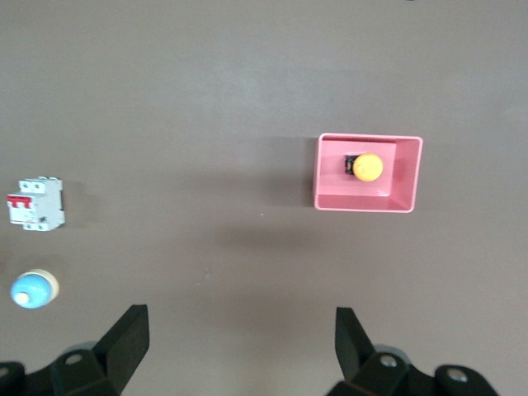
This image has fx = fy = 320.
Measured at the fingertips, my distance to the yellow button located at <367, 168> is 32.2 centimetres.
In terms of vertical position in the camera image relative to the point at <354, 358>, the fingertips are further up.
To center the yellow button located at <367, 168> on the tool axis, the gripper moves 15.0 centimetres right and 7.0 centimetres up.
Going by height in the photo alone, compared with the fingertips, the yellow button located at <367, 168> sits higher.
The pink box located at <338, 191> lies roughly 39.0 centimetres from the fingertips.
